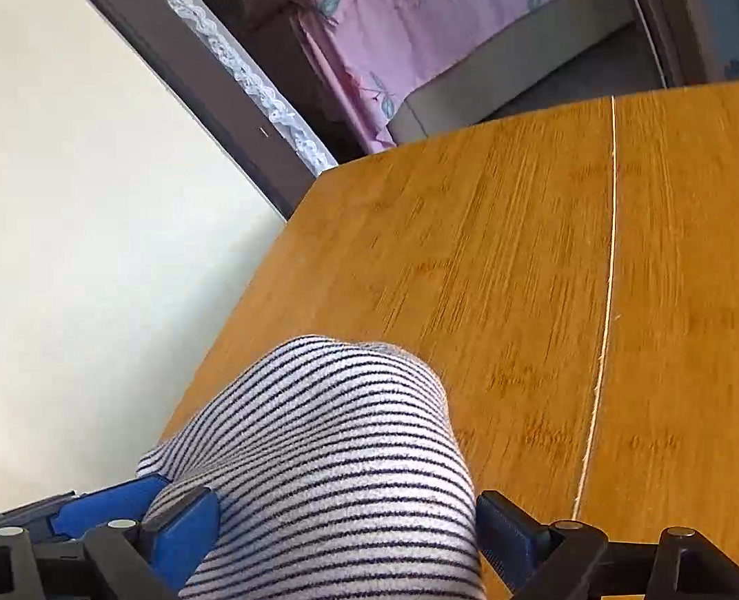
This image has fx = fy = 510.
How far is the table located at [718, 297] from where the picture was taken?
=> ~17 centimetres
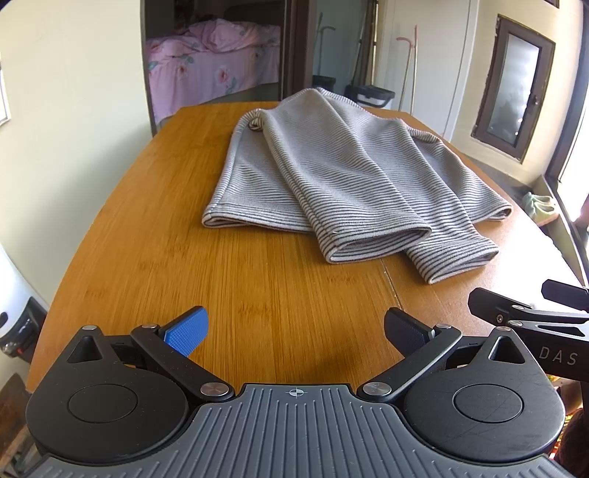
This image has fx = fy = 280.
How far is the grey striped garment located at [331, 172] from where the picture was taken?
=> ~28 centimetres
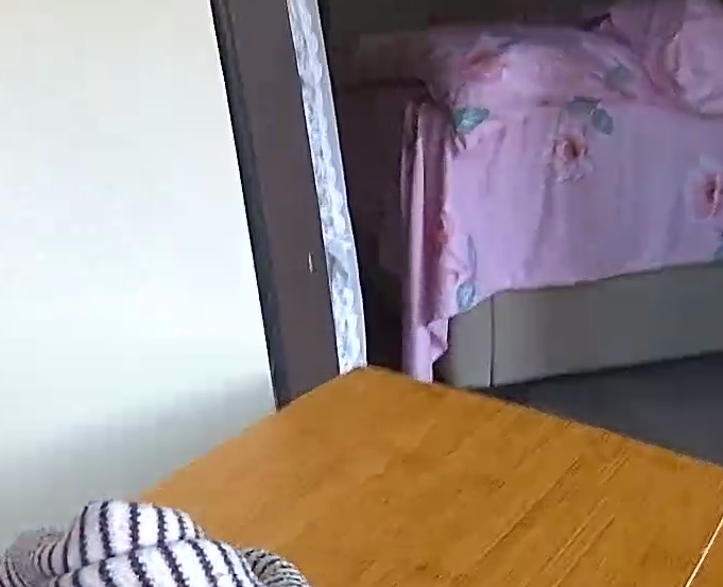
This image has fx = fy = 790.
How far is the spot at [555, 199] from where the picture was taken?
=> ~131 centimetres
